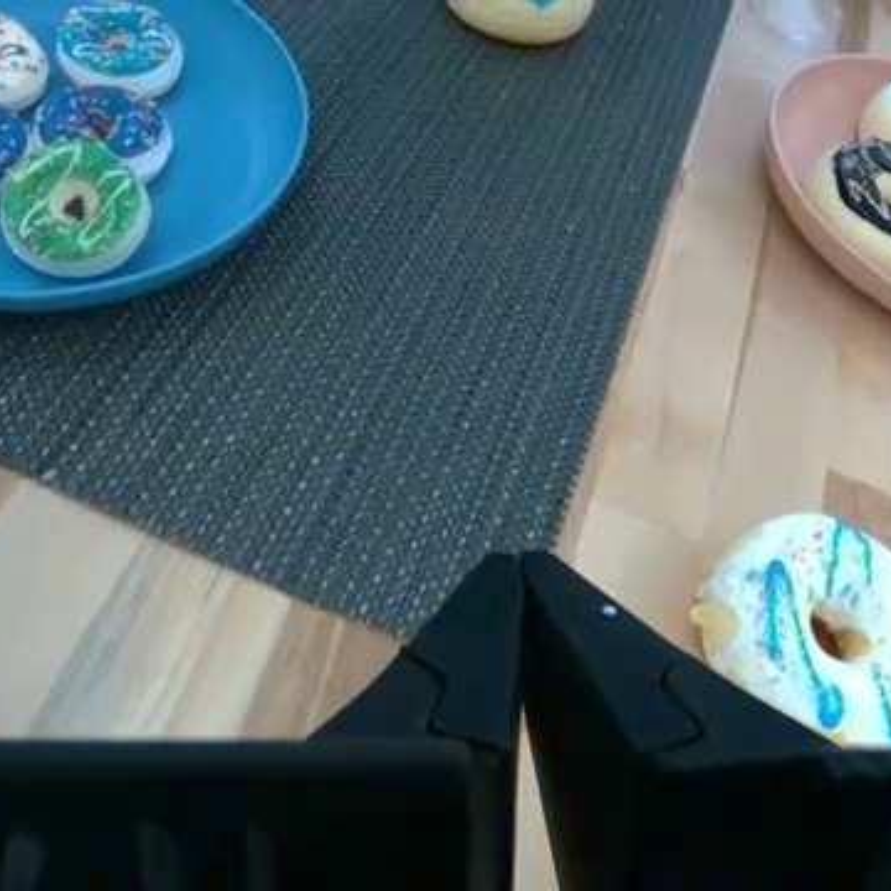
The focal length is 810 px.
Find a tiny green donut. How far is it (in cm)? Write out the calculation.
Location: (75, 201)
Opposite edges: (6, 229), (139, 181)
Span in pixels = √((139 − 6)² + (229 − 181)²) = 141 px
Actual span ≈ 4.6 cm
Depth = focal length × actual span / span in pixels = 810 × 4.6 / 141 = 26.4 cm
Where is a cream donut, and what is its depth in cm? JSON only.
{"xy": [822, 622], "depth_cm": 25.3}
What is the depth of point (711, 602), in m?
0.245
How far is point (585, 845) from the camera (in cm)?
7.4
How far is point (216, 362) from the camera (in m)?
0.276
